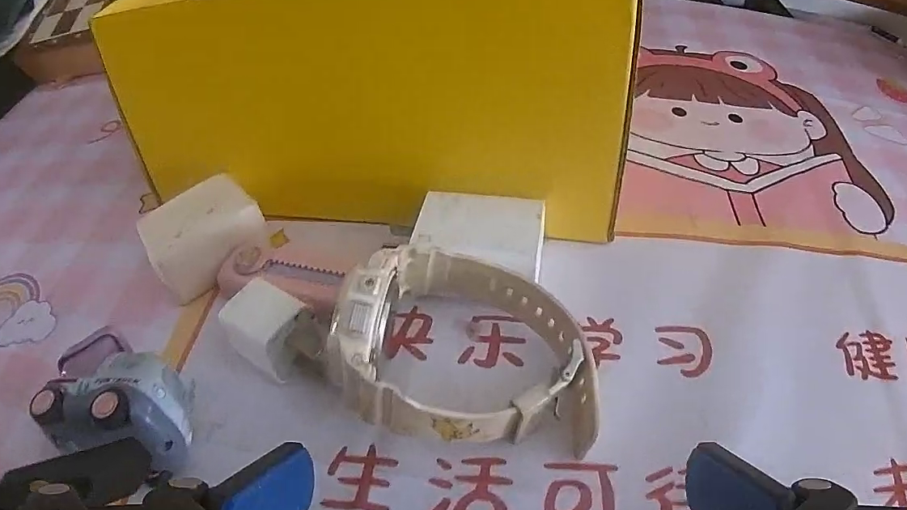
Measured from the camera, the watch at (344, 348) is 18.1 centimetres away.
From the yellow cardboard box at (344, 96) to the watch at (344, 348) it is 10.5 centimetres.
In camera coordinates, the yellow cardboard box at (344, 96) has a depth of 22.4 centimetres.
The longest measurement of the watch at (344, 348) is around 10.7 centimetres.
